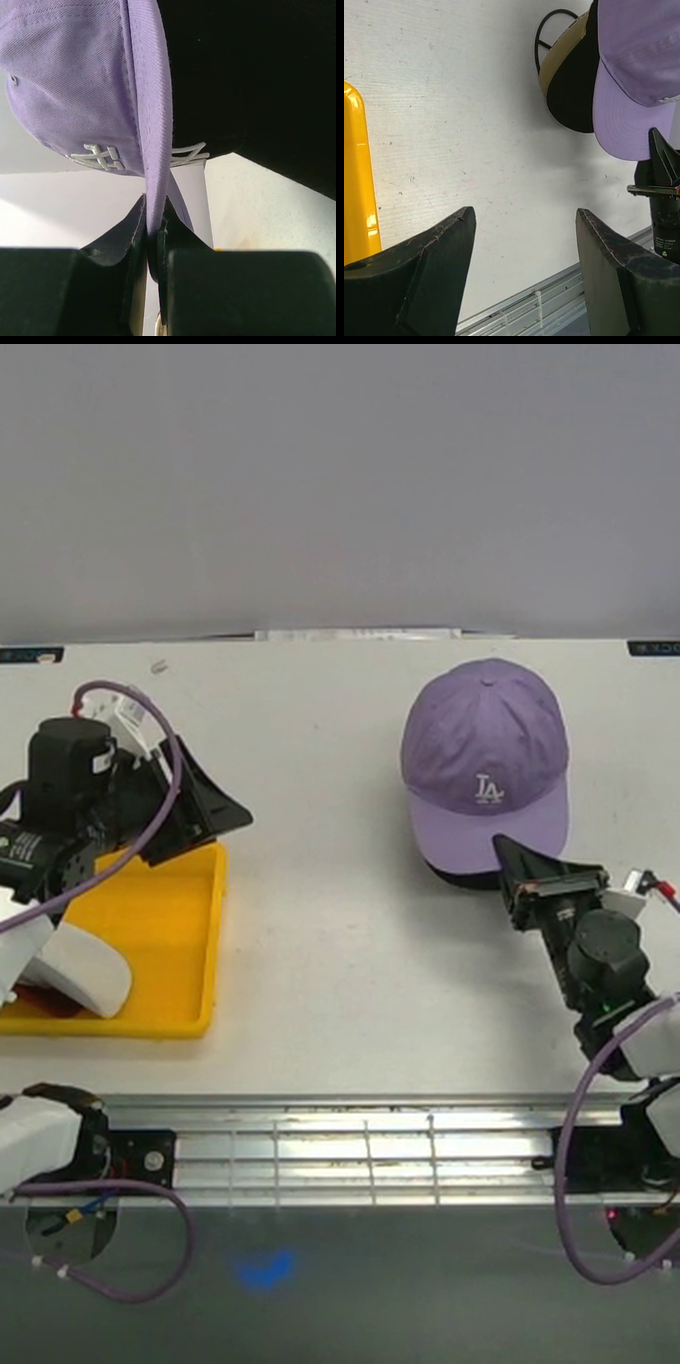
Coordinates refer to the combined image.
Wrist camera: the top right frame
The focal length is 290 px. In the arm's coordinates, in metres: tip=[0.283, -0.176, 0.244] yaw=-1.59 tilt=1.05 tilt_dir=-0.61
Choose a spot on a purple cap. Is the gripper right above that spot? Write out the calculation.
Purple cap: pixel (676, 45)
Where the gripper would land: (385, 184)
Gap right in the picture ≈ 0.200 m
Gap up in the picture ≈ 0.138 m
Picture right, in the arm's axes = (cos(yaw), sin(yaw)) = (cos(-1.59), sin(-1.59)) = (-0.019, -1.000)
Picture up, in the arm's axes = (-sin(yaw), cos(yaw)) = (1.000, -0.019)
Move = gap right * picture right + gap up * picture up = 0.200 * (-0.019, -1.000) + 0.138 * (1.000, -0.019) = (0.134, -0.203) m
Goal = tip + move = (0.283, -0.176) + (0.134, -0.203) = (0.417, -0.379) m
Distance to move = sqrt(0.134^2 + (-0.203)^2) = 0.243 m
Lined up (within 0.02 m)? 0.243 >= 0.02, so no
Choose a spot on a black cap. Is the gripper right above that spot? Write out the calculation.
Black cap: pixel (575, 90)
Where the gripper would land: (385, 184)
Gap right in the picture ≈ 0.214 m
Gap up in the picture ≈ 0.119 m
Picture right, in the arm's axes = (cos(yaw), sin(yaw)) = (cos(-1.59), sin(-1.59)) = (-0.019, -1.000)
Picture up, in the arm's axes = (-sin(yaw), cos(yaw)) = (1.000, -0.019)
Move = gap right * picture right + gap up * picture up = 0.214 * (-0.019, -1.000) + 0.119 * (1.000, -0.019) = (0.115, -0.216) m
Goal = tip + move = (0.283, -0.176) + (0.115, -0.216) = (0.398, -0.392) m
Distance to move = sqrt(0.115^2 + (-0.216)^2) = 0.245 m
Lined up (within 0.02 m)? 0.245 >= 0.02, so no
